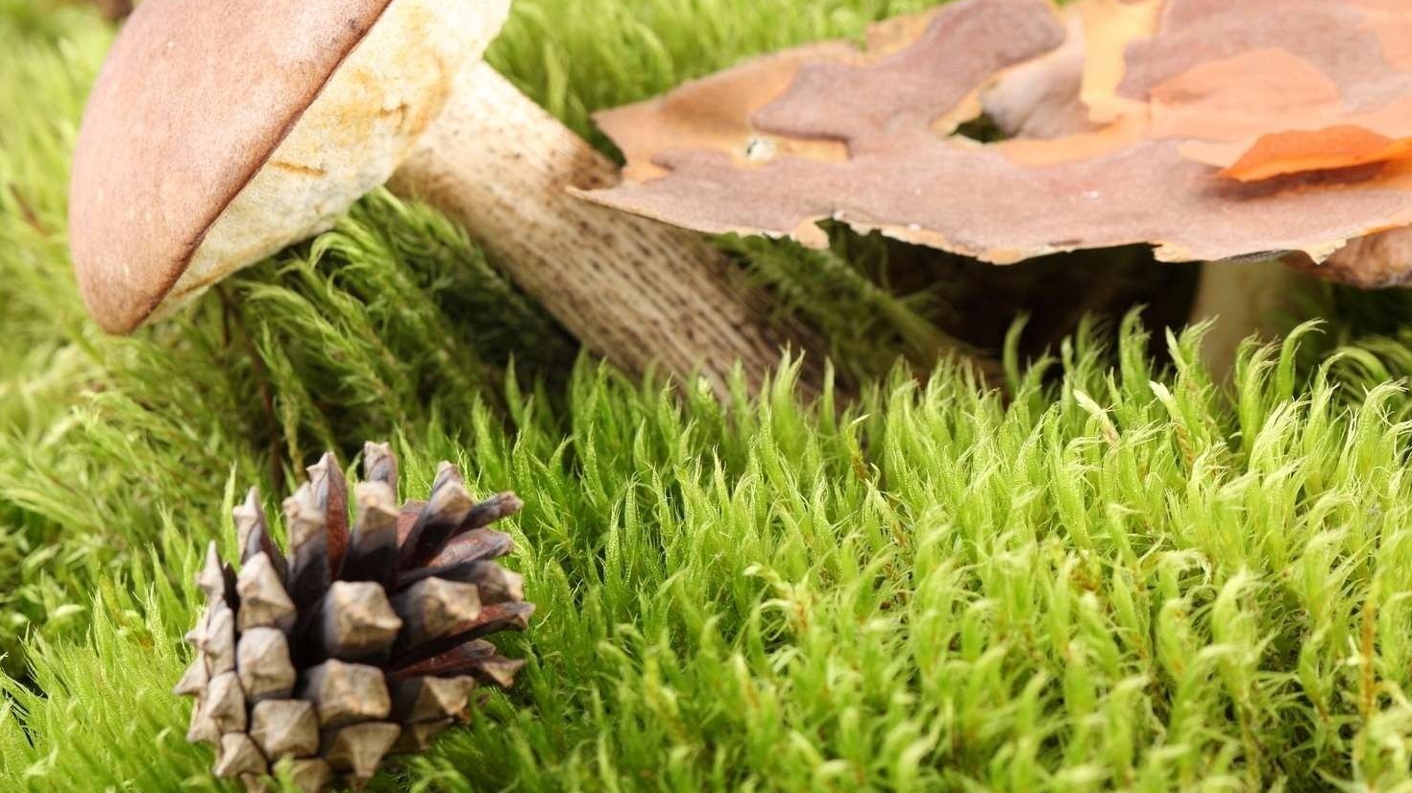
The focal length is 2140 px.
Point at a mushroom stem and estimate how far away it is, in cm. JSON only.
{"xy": [585, 240], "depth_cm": 27.4}
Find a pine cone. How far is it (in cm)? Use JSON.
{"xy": [351, 625], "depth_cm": 20.6}
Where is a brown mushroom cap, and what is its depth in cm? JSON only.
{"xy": [314, 30], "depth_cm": 22.6}
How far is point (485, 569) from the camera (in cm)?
21.2
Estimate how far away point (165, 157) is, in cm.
23.1
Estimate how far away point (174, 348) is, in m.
0.28
